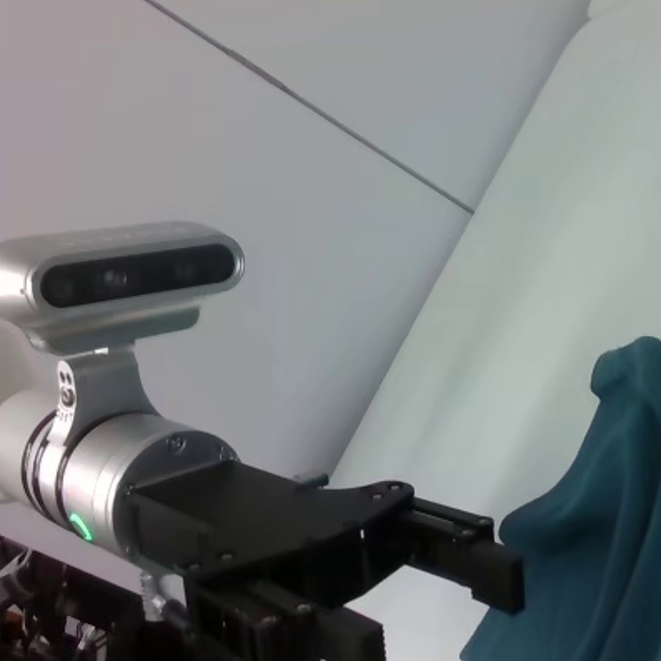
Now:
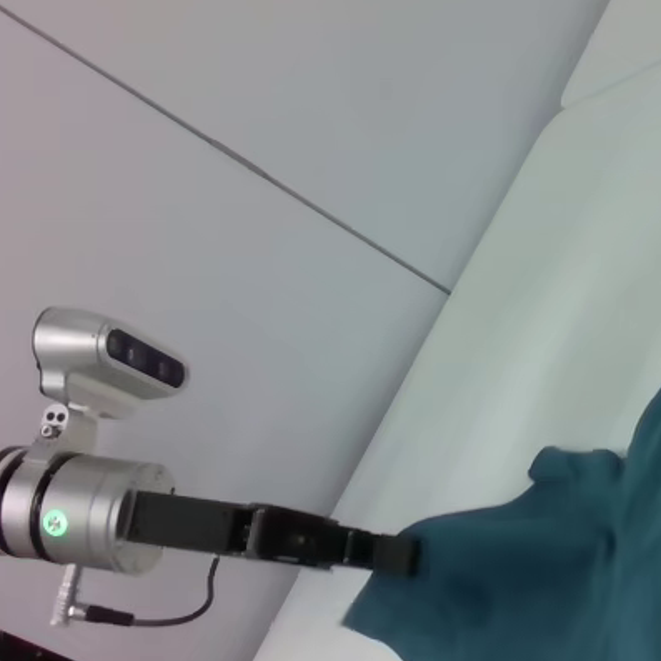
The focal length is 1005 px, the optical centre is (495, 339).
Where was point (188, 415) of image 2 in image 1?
[211, 334]
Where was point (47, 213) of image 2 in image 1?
[64, 127]
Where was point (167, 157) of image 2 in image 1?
[184, 69]
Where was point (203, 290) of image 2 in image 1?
[224, 207]
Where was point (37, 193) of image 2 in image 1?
[53, 106]
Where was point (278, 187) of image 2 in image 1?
[298, 101]
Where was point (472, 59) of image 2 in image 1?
out of view
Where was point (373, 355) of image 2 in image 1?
[396, 275]
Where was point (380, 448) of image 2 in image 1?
[405, 368]
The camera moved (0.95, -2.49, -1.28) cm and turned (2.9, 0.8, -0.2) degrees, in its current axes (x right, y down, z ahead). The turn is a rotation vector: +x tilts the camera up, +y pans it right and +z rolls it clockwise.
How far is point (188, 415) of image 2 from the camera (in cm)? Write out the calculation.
In image 1: (211, 334)
Lens distortion: small
Corrected for the turn = (211, 334) rotated by (-2.9, -0.8, 0.2) degrees = (195, 384)
Shift in y = 384 - 415 = -31 px
Pixels from centre = 384 - 339 = 45 px
Depth = (focal length * move down - pixels from centre * move ahead) / shift = (1005 * (-2.49) - 45 * (-1.28)) / (-31) = (-2502.45 - (-57.6)) / (-31) = -2444.85 / (-31) = 78.9 cm
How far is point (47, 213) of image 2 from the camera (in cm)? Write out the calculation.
In image 1: (64, 127)
Lens distortion: small
Corrected for the turn = (64, 127) rotated by (-2.9, -0.8, 0.2) degrees = (52, 177)
Shift in y = 177 - 213 = -36 px
Pixels from centre = 177 - 339 = -162 px
Depth = (focal length * move down - pixels from centre * move ahead) / shift = (1005 * (-2.49) - (-162) * (-1.28)) / (-36) = (-2502.45 - 207.36) / (-36) = -2709.81 / (-36) = 75.3 cm
